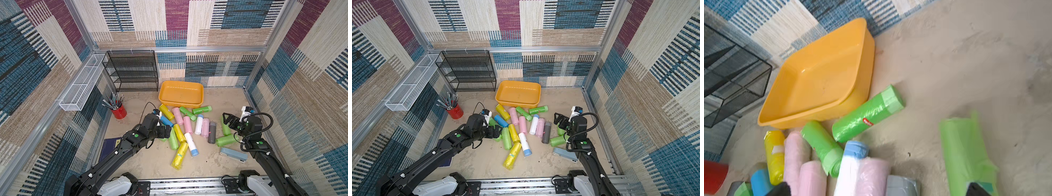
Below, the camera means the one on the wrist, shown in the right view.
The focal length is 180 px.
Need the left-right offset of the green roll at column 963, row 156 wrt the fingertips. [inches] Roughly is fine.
4 right
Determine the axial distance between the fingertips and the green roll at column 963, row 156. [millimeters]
93
